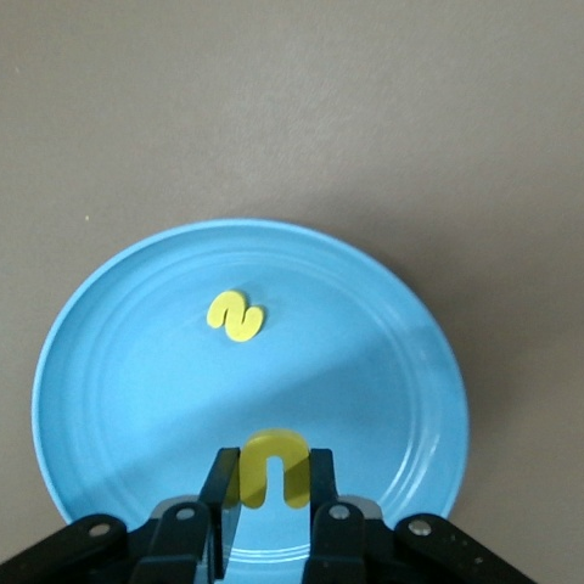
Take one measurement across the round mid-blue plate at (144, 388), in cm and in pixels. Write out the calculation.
Real size ~ 18.5 cm
Edge pixels: (36, 375), (457, 371)
Size in pixels = sqrt((457 - 36)**2 + (375 - 371)**2) = 421 px
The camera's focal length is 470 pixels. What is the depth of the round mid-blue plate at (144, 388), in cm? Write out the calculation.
Distance from the camera = focal length * real size / size in pixels = 470 * 18.5 / 421 = 20.7 cm
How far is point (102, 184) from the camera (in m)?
0.216
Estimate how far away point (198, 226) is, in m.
0.192
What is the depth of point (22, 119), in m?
0.212
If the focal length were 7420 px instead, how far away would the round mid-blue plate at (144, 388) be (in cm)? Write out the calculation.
Distance from the camera = focal length * real size / size in pixels = 7420 * 18.5 / 421 = 326.1 cm
